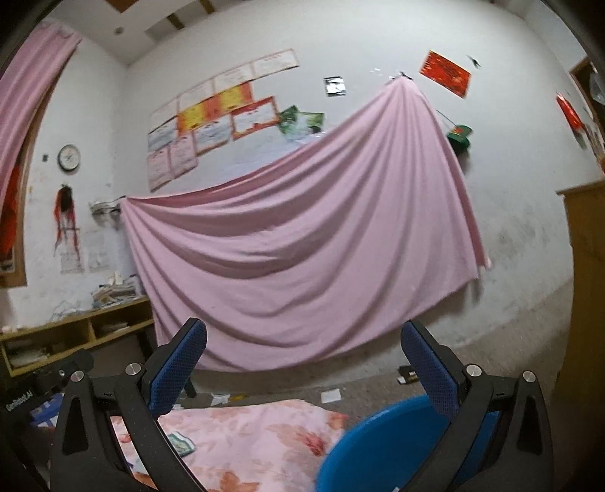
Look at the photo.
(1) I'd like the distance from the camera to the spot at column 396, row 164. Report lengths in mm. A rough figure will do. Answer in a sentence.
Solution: It's 950 mm away.
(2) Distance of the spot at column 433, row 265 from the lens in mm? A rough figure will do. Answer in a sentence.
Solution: The spot at column 433, row 265 sits about 910 mm away.
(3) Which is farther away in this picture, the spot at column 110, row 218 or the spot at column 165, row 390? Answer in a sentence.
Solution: The spot at column 110, row 218 is more distant.
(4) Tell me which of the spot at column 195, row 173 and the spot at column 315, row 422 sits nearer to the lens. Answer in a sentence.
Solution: That's the spot at column 315, row 422.
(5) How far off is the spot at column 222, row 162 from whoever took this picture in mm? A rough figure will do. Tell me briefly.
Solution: Depth: 1137 mm.
